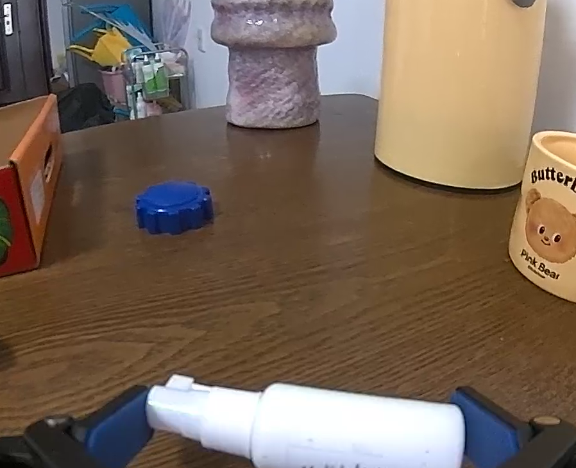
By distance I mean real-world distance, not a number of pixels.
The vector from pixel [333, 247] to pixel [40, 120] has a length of 246 millimeters.
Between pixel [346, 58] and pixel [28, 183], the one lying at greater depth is pixel [346, 58].
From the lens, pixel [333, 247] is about 296 millimeters away.
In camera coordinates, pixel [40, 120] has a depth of 332 millimeters.
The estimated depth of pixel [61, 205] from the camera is 361 millimeters.
